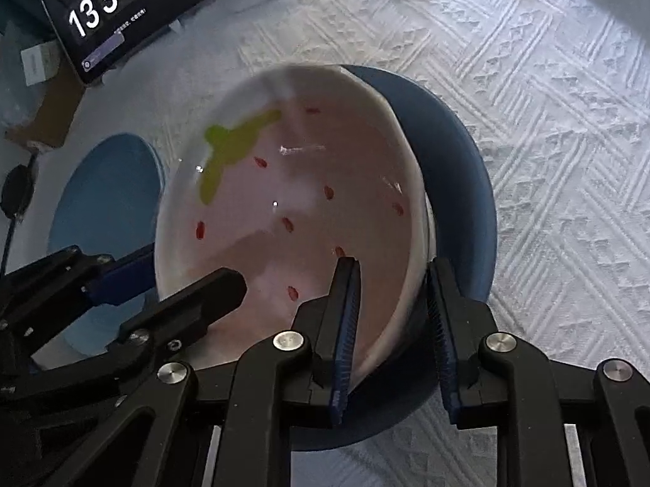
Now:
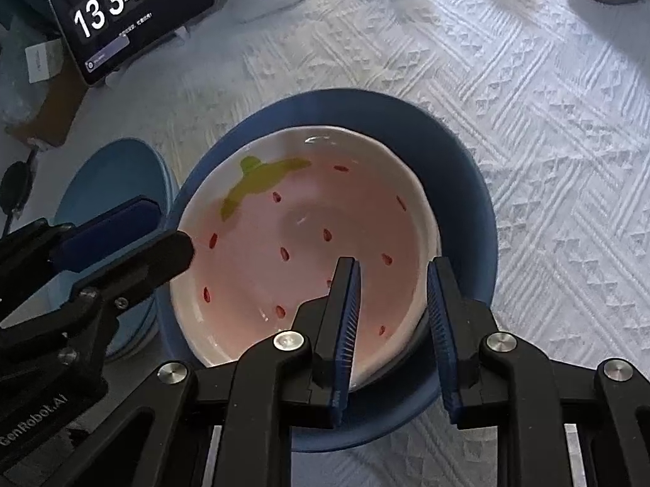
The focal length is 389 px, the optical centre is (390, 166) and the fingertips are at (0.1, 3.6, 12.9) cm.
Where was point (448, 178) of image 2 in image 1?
[447, 162]
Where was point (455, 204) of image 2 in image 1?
[454, 189]
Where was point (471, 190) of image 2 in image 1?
[469, 174]
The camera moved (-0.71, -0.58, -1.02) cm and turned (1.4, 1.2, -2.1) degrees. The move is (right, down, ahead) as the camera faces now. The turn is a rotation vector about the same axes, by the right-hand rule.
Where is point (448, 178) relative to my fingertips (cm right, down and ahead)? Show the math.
Match in image 1: (447, 162)
Lens distortion: small
Without the rotation = (447, 162) rotated by (-1.4, -1.2, 2.1) degrees = (439, 173)
Shift in x = 439 - 448 = -9 px, too small to triangulate
Depth ≈ 15.5 cm
Right of the camera = (x - centre x) * depth / focal length = (448 - 390) * 15.5 / 389 = 2.3 cm
Down from the camera = (y - centre y) * depth / focal length = (178 - 166) * 15.5 / 389 = 0.5 cm
Offset = (right, down, depth) - fingertips = (2.3, 0.5, 15.5) - (0.1, 3.6, 12.9) = (2.2, -3.1, 2.6) cm
Between the fingers? no
